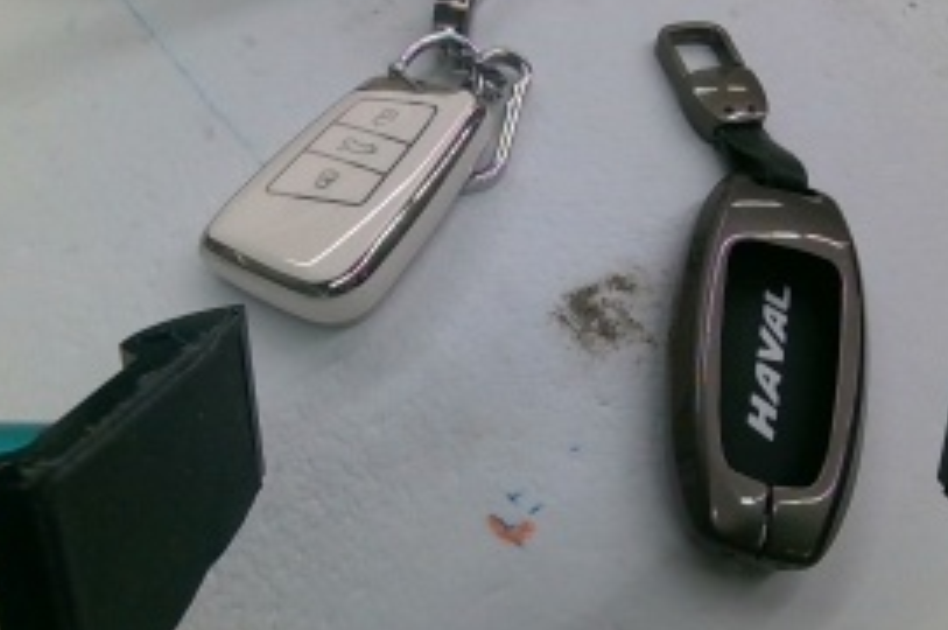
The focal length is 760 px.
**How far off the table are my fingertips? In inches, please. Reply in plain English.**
The tips are 2.0 in up.

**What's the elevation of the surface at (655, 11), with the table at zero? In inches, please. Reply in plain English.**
It's 0.0 in up.

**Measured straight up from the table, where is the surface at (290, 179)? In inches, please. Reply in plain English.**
It's 0.6 in up.

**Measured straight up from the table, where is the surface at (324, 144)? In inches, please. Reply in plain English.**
It's 0.6 in up.

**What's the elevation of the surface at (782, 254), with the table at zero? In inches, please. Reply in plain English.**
Its height is 0.7 in.

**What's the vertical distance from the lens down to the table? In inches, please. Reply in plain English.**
The camera is at 5.9 in.

